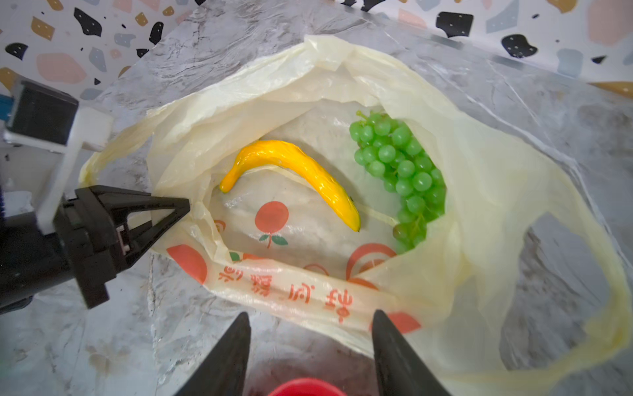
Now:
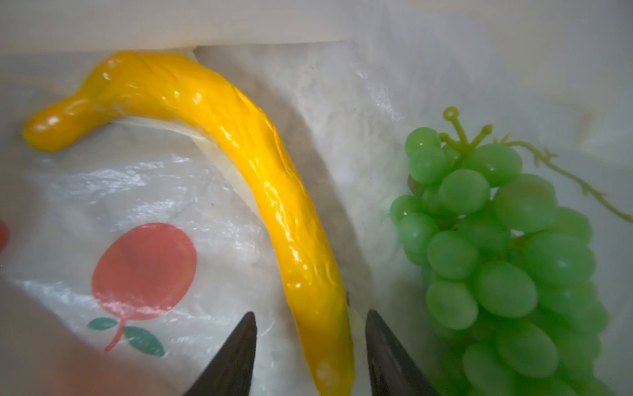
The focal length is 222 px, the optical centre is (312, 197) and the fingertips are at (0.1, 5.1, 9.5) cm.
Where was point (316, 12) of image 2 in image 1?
[296, 105]
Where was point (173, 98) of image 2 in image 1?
[263, 153]
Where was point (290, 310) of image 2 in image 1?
[329, 212]
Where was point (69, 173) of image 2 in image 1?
[232, 198]
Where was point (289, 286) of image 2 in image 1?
[331, 203]
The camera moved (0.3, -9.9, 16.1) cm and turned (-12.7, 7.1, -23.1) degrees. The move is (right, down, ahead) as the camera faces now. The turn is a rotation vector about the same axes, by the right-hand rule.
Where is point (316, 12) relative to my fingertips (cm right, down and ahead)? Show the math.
Match in image 1: (296, 105)
Lens distortion: small, but non-square pixels can throw off triangulation
Depth by eye ≈ 14.4 cm
Right of the camera ≈ 0.3 cm
Down from the camera ≈ -11.2 cm
Offset = (right, down, depth) − fingertips = (0.3, -11.2, 14.4) − (0.1, 5.1, 9.5) = (0.2, -16.3, 4.9) cm
Between the fingers? no
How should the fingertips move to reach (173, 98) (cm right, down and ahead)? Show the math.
Match in image 1: (263, 153)
Lens distortion: small
Corrected for the turn = (263, 153) rotated by (12.7, -7.1, 23.1) degrees = (263, 73)
Disparity in x = 263 − 173 = 90 px
Pixels from centre = 263 − 312 = -49 px
Depth = (focal length × move right − pixels from centre × move ahead) / disparity = (222 × 0.3 − (-49) × 16.1) / 90 = (66.6 − (-788.9)) / 90 = 855.5 / 90 = 9.5 cm
Right of the camera ≈ -5.9 cm
Down from the camera ≈ -3.9 cm
Offset = (right, down, depth) − fingertips = (-5.9, -3.9, 9.5) − (0.1, 5.1, 9.5) = (-6.0, -9.0, 0.0) cm
Between the fingers? no
